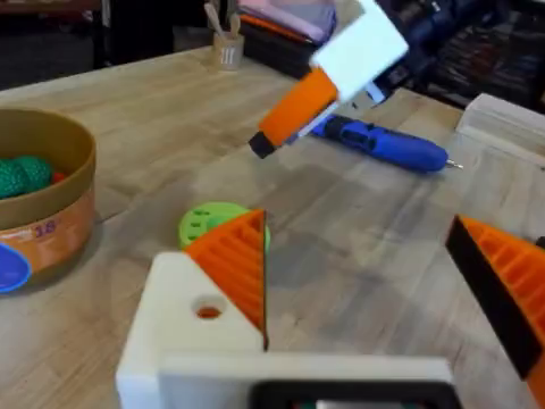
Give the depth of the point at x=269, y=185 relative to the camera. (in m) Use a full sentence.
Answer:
The point at x=269, y=185 lies at roughly 0.520 m from the camera.
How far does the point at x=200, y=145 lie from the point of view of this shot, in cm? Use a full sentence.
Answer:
The camera is separated from the point at x=200, y=145 by 56.5 cm.
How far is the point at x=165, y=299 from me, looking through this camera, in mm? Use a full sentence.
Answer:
The point at x=165, y=299 has a depth from the camera of 111 mm.
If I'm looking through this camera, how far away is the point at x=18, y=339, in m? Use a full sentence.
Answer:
Along the camera's viewing axis, the point at x=18, y=339 is 0.295 m out.
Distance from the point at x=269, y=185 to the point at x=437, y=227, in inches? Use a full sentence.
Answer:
The point at x=269, y=185 lies at a distance from the point at x=437, y=227 of about 8.4 in.
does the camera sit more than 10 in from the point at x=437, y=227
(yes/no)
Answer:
yes
